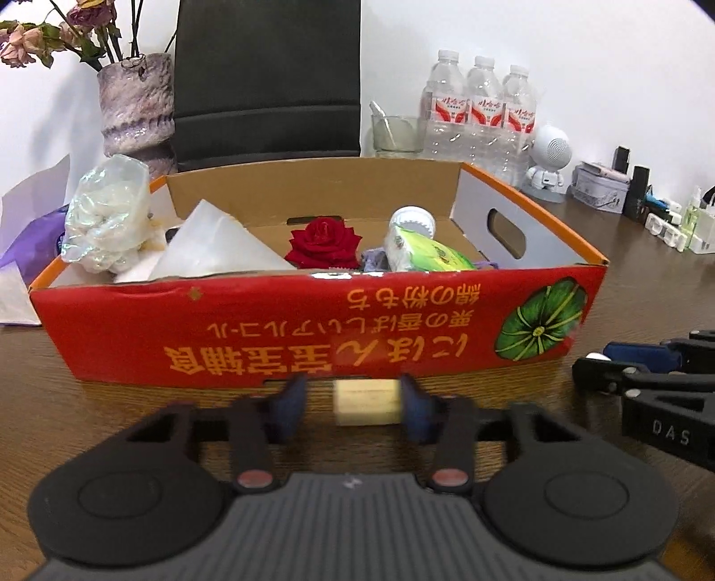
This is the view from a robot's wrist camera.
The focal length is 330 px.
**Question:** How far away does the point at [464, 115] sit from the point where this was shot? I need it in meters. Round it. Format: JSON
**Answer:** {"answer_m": 0.44}

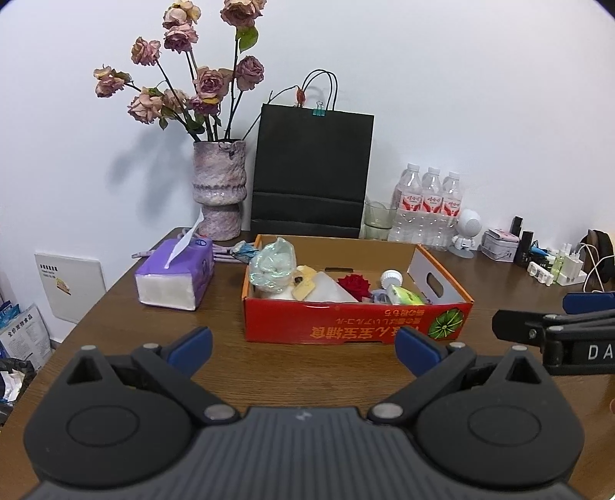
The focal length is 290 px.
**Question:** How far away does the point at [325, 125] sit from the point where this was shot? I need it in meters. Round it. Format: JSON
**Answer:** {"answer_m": 0.59}

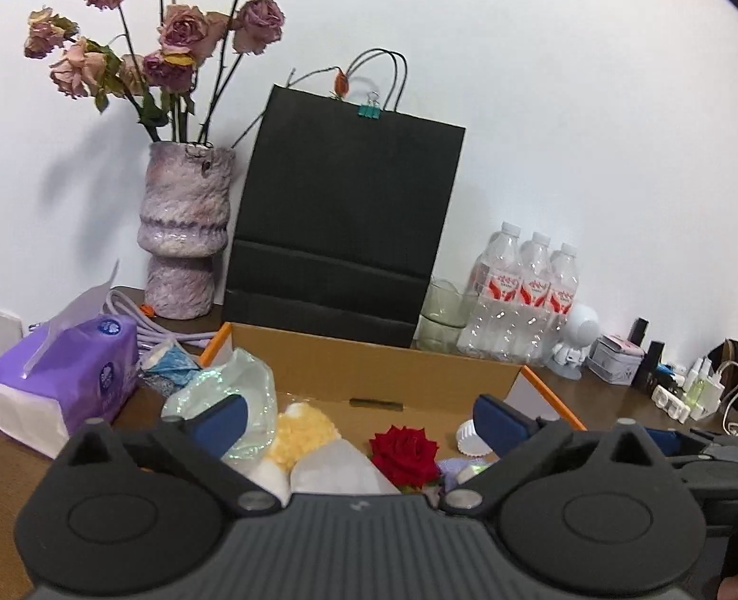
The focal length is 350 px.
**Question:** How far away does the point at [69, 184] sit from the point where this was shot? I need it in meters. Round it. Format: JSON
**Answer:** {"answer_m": 0.46}

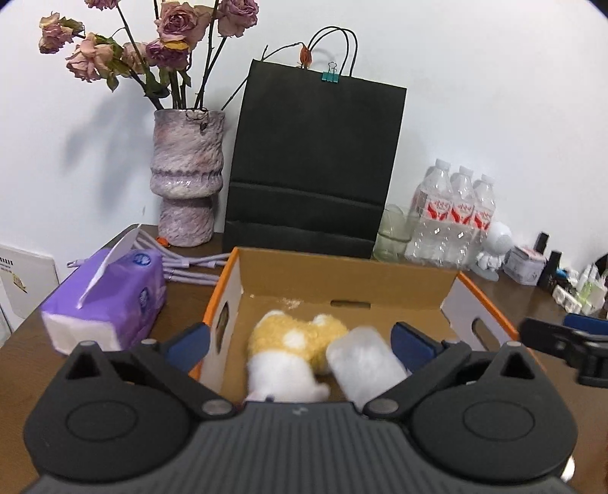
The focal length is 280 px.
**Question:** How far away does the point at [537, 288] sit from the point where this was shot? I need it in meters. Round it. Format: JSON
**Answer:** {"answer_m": 0.57}

